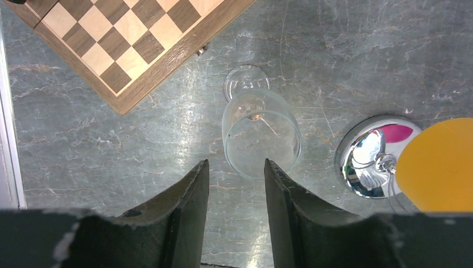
How far apart are the fingertips and the chessboard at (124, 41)? (in centimetres) Don't use digits. Twenty-five centimetres
